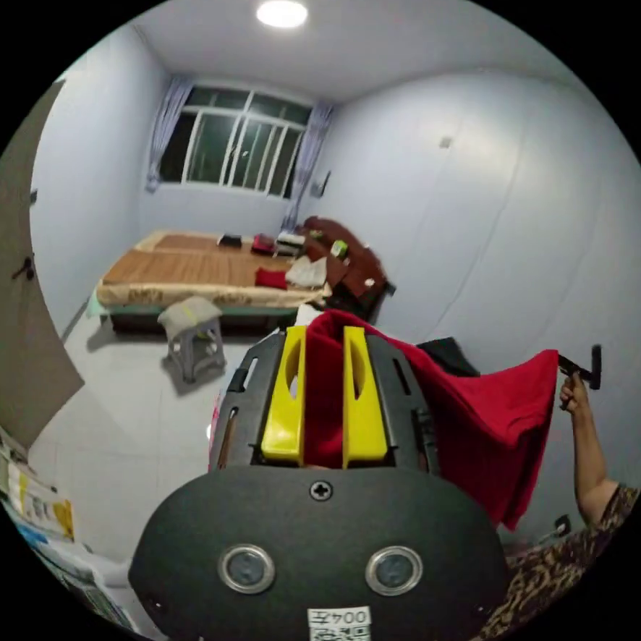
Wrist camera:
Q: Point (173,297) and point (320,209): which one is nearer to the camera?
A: Point (173,297).
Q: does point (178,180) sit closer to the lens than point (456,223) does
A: No.
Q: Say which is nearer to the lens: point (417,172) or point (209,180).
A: Point (417,172).
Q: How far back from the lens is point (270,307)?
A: 193 centimetres.
